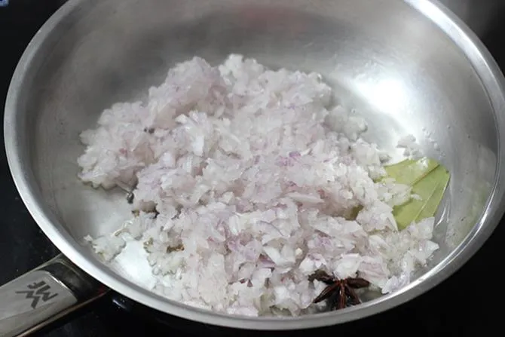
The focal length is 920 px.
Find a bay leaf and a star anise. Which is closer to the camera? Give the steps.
Bay leaf: at (422, 187), depth: about 48.0 cm
Star anise: at (338, 289), depth: about 42.8 cm
Compare the depths: 42.8 < 48.0
Closer to the camera: star anise
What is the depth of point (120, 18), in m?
0.510
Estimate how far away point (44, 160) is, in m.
0.458
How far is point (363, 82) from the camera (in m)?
0.534
